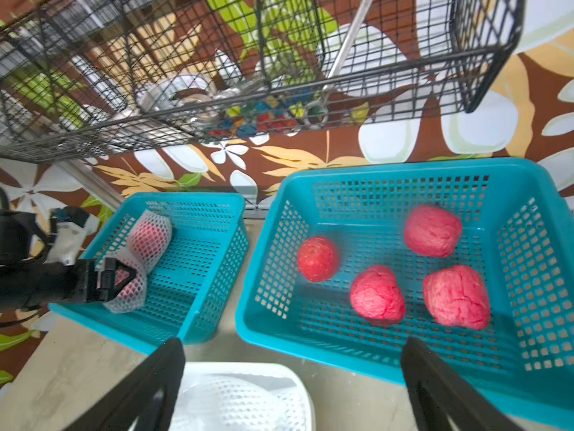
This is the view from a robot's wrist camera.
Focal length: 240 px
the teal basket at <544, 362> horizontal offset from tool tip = Right by 25 cm
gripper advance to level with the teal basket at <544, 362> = 9 cm
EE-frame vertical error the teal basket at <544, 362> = Down by 14 cm
